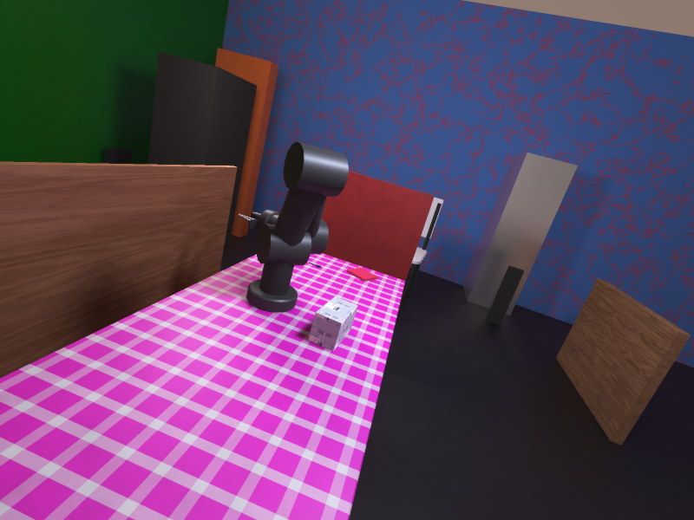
Query: Which is farther out, the tile at 362,274 or the box at 332,322?
Result: The tile
Query: Find the distance between pixel 608,421 and the camera. Measure in feet.
Result: 6.1 ft
Query: Depth reading at pixel 223,72, in feet?
Result: 7.4 ft
Query: I'm wondering how far pixel 223,72 is from the tile at 362,274. Measure in feet.
Result: 5.9 ft
